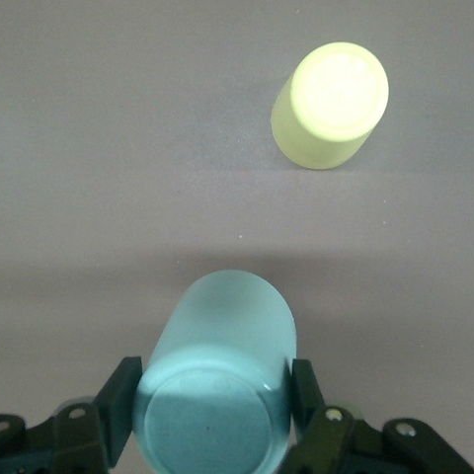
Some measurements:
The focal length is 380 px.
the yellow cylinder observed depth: 9 in
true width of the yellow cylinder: 2 in
